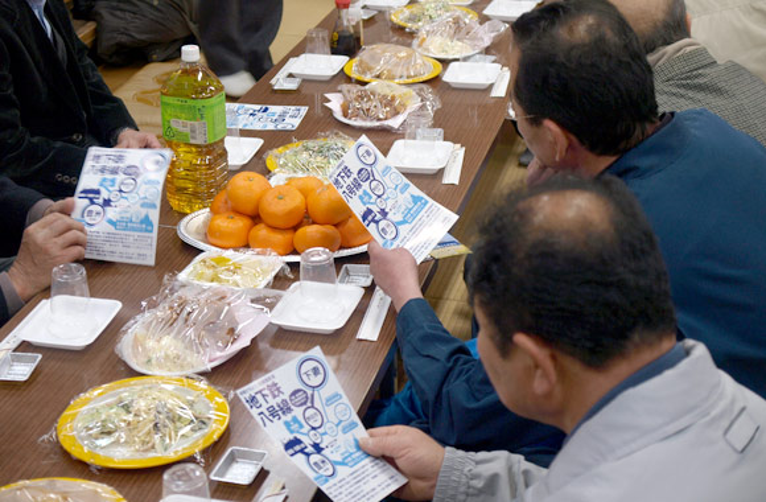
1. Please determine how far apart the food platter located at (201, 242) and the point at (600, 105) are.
0.70 metres
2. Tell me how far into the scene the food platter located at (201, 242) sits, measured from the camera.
2.36 metres
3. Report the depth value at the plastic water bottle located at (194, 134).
2.43 metres
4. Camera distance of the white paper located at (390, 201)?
2.32 metres
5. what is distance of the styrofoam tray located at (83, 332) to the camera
2.13 metres
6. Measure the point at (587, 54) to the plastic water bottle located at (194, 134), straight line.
0.70 metres
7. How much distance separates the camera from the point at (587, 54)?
2.12 metres
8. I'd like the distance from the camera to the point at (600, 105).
2.12 metres
